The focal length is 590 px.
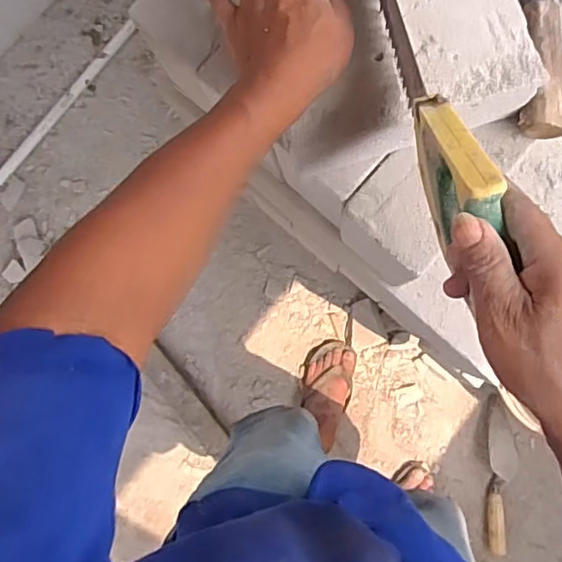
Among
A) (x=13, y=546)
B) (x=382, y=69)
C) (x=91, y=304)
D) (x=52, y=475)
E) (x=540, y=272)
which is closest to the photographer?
(x=13, y=546)

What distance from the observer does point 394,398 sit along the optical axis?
51.86 inches

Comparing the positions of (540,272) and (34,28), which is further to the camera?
(34,28)

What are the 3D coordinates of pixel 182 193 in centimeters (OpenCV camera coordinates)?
(-5.9, -5.6, 36.6)

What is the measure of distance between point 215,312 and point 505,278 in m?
1.101

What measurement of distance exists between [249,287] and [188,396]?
0.266 m

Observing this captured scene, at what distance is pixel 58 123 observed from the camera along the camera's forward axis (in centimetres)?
143.6

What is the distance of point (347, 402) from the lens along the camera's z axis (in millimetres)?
1307

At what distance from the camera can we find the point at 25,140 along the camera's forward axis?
4.693 ft

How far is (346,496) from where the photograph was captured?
531 mm

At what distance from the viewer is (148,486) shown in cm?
136.2

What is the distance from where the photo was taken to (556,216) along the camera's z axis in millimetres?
712

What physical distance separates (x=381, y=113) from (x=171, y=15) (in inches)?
10.58

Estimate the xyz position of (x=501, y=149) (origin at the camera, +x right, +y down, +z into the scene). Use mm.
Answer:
(216, -129, 538)

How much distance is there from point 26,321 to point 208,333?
41.72 inches

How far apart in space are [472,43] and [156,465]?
3.848 feet

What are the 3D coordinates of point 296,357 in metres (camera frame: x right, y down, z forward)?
(0.043, 0.162, 1.343)

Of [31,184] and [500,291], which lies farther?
[31,184]

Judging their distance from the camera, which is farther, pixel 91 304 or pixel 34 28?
pixel 34 28

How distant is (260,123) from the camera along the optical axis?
1.282ft

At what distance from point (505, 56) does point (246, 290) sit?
97.1 cm

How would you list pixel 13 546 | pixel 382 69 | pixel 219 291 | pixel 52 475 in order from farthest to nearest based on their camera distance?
pixel 219 291, pixel 382 69, pixel 52 475, pixel 13 546

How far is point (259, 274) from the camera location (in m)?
1.362
